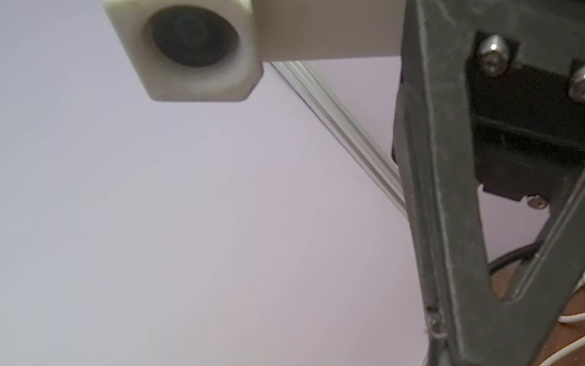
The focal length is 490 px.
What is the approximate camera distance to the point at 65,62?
66.2 cm

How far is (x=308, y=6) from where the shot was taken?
0.143m

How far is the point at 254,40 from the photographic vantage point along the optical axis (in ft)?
0.455

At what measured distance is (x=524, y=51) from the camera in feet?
0.333

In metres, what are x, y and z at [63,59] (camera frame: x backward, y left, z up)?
(-0.662, 0.235, 0.113)

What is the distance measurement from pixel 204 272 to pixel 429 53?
55.3cm

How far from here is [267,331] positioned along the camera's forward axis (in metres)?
0.628

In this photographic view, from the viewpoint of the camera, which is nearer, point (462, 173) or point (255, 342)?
point (462, 173)

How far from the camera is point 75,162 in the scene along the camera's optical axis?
0.619 metres

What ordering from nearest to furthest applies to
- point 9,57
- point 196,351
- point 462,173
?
point 462,173
point 196,351
point 9,57

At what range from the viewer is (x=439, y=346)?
9.2 centimetres

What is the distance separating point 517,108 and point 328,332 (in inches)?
23.33

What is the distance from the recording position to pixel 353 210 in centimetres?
76.7

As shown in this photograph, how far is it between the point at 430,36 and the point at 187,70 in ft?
0.214

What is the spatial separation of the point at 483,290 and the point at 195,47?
90 millimetres

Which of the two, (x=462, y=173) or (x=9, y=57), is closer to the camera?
(x=462, y=173)

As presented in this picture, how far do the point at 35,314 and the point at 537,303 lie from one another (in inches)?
21.42

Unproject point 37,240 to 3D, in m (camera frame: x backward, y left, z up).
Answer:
(-0.568, 0.244, -0.062)

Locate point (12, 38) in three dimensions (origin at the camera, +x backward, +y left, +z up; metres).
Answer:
(-0.648, 0.274, 0.126)

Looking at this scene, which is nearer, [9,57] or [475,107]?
[475,107]

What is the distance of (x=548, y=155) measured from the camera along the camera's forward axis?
11.9 centimetres

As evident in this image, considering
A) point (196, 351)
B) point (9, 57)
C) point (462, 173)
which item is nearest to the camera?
point (462, 173)

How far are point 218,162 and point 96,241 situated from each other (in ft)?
0.579
